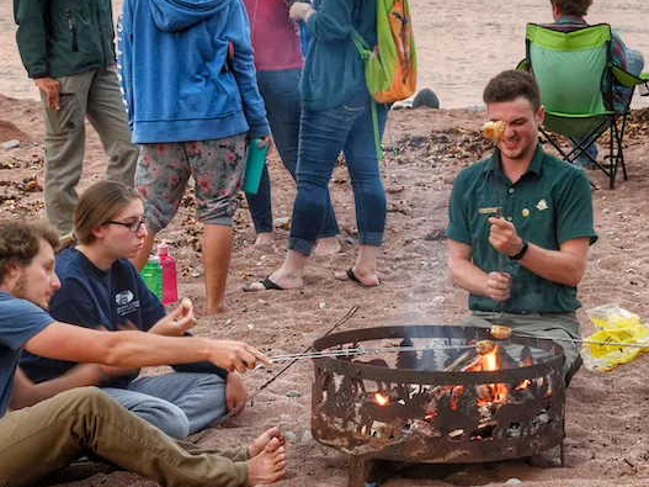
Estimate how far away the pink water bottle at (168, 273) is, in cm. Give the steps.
Edge pixels: (164, 241), (172, 304)
Real span ≈ 33.6 cm
Apparent span = √((172 − 164)² + (304 − 241)²) = 64 px
Focal length ≈ 1280 px
Distance = focal length × real span ÷ apparent span = 1280 × 33.6 ÷ 64 = 672.0 cm
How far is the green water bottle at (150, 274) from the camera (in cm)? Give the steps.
Edge pixels: (155, 253), (159, 300)
Real span ≈ 24.4 cm
Apparent span = √((159 − 155)² + (300 − 253)²) = 47 px
Distance = focal length × real span ÷ apparent span = 1280 × 24.4 ÷ 47 = 664.5 cm
